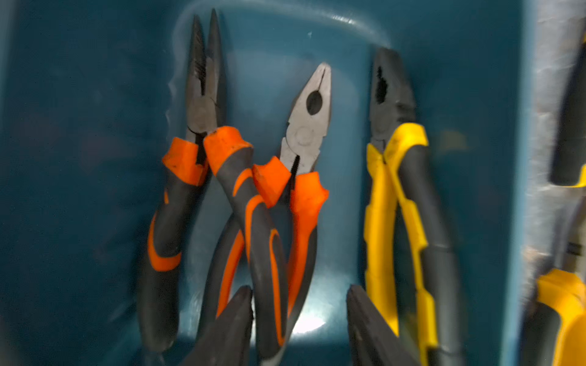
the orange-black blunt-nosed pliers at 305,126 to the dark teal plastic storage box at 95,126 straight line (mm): 87
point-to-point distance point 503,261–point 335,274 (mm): 80
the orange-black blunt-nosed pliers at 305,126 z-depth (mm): 113
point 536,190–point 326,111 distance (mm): 182
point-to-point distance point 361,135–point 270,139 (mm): 58
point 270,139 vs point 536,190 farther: point 536,190
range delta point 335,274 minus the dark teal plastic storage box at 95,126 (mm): 58
